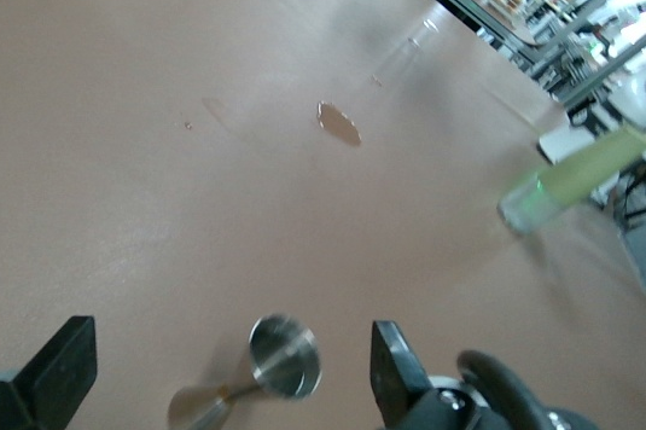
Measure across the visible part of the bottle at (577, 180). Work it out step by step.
True size: about 6.9 cm
Edges: (564, 159), (587, 197)
Size in pixels = sqrt((587 - 564)^2 + (197 - 159)^2) = 44 px
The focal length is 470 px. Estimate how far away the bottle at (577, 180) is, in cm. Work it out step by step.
Depth = focal length * true size / size in pixels = 470 * 6.9 / 44 = 73.7 cm
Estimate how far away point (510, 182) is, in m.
0.95
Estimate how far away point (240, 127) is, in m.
0.58
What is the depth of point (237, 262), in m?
0.44
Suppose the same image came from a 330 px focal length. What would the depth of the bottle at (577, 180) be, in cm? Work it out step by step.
Depth = focal length * true size / size in pixels = 330 * 6.9 / 44 = 51.8 cm
